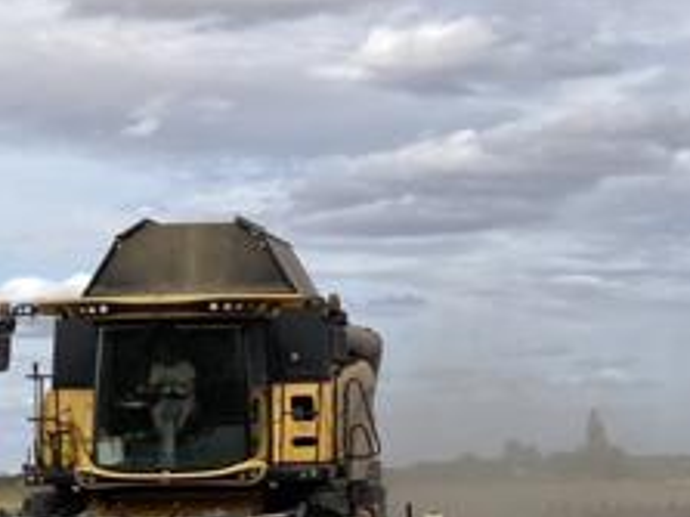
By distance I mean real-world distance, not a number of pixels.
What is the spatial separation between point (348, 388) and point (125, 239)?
2698 mm

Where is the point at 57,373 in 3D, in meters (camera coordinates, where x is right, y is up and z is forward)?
(-2.72, -1.08, 18.88)

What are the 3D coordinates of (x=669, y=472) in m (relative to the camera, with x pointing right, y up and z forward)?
(10.29, -6.76, 63.15)

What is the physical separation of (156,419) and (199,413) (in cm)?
40

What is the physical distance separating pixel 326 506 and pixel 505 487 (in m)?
27.0

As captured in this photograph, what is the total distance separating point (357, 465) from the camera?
20865 millimetres

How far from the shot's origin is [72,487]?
18.4 meters

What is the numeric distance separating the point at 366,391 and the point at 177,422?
4736mm

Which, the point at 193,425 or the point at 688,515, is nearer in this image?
the point at 193,425

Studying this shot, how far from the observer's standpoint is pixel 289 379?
1845cm

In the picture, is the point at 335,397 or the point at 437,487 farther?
the point at 437,487

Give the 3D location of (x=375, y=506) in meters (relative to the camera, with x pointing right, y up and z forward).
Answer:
(0.33, -2.67, 21.52)

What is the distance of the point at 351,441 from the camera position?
65.1 ft

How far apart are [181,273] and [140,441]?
1.69 metres

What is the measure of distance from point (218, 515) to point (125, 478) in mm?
898

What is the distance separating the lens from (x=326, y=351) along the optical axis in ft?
61.2

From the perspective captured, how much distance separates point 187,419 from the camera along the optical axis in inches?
719

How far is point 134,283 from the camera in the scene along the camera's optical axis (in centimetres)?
1890

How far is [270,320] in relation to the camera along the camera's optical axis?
60.5 ft

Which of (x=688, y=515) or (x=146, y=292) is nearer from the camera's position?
(x=146, y=292)

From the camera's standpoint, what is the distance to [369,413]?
22.8m
